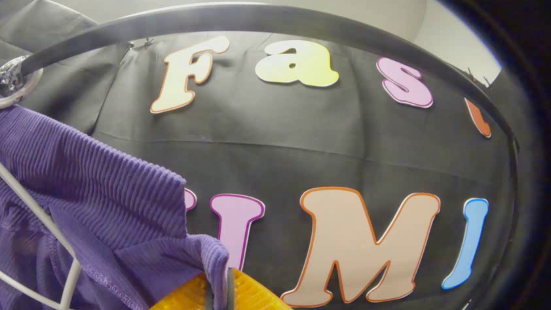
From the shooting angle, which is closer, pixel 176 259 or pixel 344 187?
pixel 176 259

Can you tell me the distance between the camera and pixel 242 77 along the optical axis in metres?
0.569

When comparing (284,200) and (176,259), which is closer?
(176,259)

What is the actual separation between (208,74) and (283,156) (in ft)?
1.259

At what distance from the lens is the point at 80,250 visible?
0.081 m

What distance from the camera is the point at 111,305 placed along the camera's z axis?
8.1 centimetres

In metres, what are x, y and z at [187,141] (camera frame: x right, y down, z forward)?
(-0.224, -0.045, 0.502)

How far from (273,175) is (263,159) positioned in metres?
0.046

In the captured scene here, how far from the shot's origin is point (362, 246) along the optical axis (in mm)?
366

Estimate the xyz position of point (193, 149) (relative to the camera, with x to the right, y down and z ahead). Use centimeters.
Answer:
(-20.1, -1.8, 49.0)

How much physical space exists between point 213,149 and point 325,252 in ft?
1.187

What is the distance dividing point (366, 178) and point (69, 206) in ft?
1.591

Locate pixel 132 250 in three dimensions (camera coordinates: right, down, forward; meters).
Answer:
(-0.095, 0.074, 0.104)

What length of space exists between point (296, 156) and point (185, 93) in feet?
1.298

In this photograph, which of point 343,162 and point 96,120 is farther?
point 96,120

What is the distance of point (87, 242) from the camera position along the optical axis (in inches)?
3.42

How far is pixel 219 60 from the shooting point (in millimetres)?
612

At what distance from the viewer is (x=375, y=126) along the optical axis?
1.577ft

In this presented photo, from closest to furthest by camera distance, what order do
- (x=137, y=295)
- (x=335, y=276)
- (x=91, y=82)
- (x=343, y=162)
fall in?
1. (x=137, y=295)
2. (x=335, y=276)
3. (x=343, y=162)
4. (x=91, y=82)

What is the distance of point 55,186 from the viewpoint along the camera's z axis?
8.2 centimetres

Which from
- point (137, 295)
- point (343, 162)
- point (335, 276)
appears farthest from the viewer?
point (343, 162)

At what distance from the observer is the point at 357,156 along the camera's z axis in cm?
44.9

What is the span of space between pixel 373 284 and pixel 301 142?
402 mm
